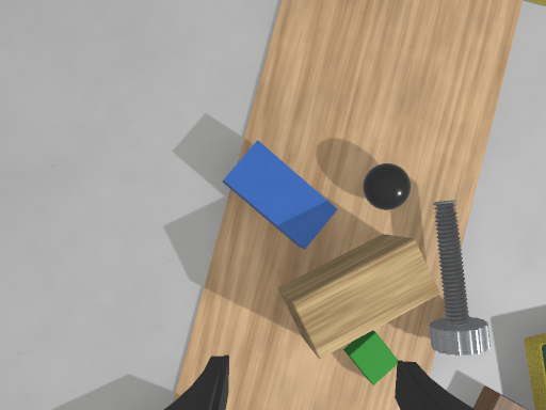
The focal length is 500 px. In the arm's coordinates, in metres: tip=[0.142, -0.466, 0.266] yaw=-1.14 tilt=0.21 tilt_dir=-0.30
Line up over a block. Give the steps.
Block: at (279, 194)
Going straight down, the gripper lands at: (228, 250)
Gap right in the picture: about 0.038 m
Gap up in the picture: about 0.047 m
Picture right, in the arm's axes = (cos(yaw), sin(yaw)) = (cos(-1.14), sin(-1.14)) = (0.418, -0.909)
Picture up, in the arm's axes = (-sin(yaw), cos(yaw)) = (0.909, 0.418)
Move = gap right * picture right + gap up * picture up = 0.038 * (0.418, -0.909) + 0.047 * (0.909, 0.418) = (0.059, -0.015) m
Goal = tip + move = (0.142, -0.466) + (0.059, -0.015) = (0.201, -0.481) m
Length of the move = sqrt(0.059^2 + (-0.015)^2) = 0.061 m
Lined up already (within 0.02 m)? 0.061 >= 0.02, so no
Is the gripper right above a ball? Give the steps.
Ball: at (386, 186)
Going straight down, the gripper lands at: (228, 250)
Gap right in the picture: about 0.124 m
Gap up in the picture: about 0.056 m
Picture right, in the arm's axes = (cos(yaw), sin(yaw)) = (cos(-1.14), sin(-1.14)) = (0.418, -0.909)
Picture up, in the arm's axes = (-sin(yaw), cos(yaw)) = (0.909, 0.418)
Move = gap right * picture right + gap up * picture up = 0.124 * (0.418, -0.909) + 0.056 * (0.909, 0.418) = (0.103, -0.089) m
Goal = tip + move = (0.142, -0.466) + (0.103, -0.089) = (0.245, -0.555) m
Length of the move = sqrt(0.103^2 + (-0.089)^2) = 0.136 m
Lined up (within 0.02 m)? 0.136 >= 0.02, so no
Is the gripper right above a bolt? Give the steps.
Bolt: at (456, 324)
Going straight down, the gripper lands at: (228, 250)
Gap right in the picture: about 0.192 m
Gap up in the picture: about -0.057 m
Picture right, in the arm's axes = (cos(yaw), sin(yaw)) = (cos(-1.14), sin(-1.14)) = (0.418, -0.909)
Picture up, in the arm's axes = (-sin(yaw), cos(yaw)) = (0.909, 0.418)
Move = gap right * picture right + gap up * picture up = 0.192 * (0.418, -0.909) + (-0.057) * (0.909, 0.418) = (0.028, -0.198) m
Goal = tip + move = (0.142, -0.466) + (0.028, -0.198) = (0.170, -0.664) m
Length of the move = sqrt(0.028^2 + (-0.198)^2) = 0.200 m
Lined up (within 0.02 m)? 0.200 >= 0.02, so no
